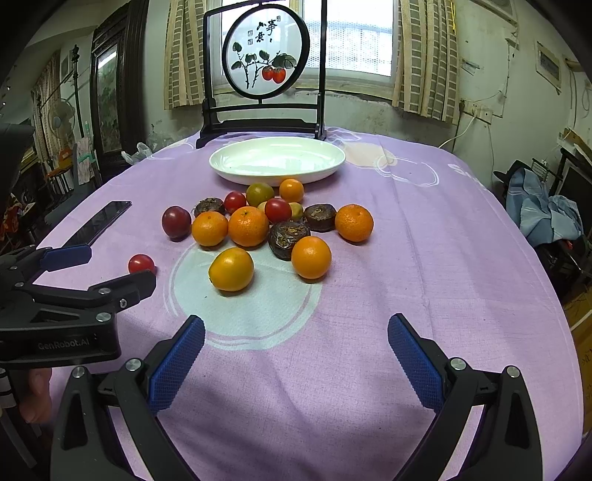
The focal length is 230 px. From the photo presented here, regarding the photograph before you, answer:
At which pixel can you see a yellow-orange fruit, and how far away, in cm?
(231, 269), 18.2 cm

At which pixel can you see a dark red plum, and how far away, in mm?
(176, 221), 240 mm

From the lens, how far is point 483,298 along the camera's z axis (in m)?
0.182

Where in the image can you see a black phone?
(98, 222)

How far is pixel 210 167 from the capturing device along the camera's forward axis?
0.425m

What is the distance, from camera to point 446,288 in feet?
0.648

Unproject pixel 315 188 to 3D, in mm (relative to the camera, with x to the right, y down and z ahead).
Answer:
(30, -102, 352)

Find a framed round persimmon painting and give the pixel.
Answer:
(265,51)

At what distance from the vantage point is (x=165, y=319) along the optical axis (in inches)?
6.74

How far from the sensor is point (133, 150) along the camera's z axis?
119.5 centimetres

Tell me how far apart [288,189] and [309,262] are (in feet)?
0.450

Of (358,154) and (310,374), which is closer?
(310,374)

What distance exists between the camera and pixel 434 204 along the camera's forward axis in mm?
321

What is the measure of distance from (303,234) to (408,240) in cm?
13.2

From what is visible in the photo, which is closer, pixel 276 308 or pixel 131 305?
pixel 131 305

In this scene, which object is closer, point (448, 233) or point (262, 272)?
point (262, 272)

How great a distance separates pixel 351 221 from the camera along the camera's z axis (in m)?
0.240

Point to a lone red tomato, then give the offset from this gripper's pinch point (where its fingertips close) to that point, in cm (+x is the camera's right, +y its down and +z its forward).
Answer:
(141, 263), offset (-16.0, -2.5, 6.5)

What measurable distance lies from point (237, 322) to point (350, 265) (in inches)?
4.80

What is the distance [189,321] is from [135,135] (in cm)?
177.8

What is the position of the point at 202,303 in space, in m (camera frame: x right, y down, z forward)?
(-0.084, 0.045, 0.187)

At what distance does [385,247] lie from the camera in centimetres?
24.9

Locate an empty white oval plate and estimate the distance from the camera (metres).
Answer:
[322, 149], 0.453 metres
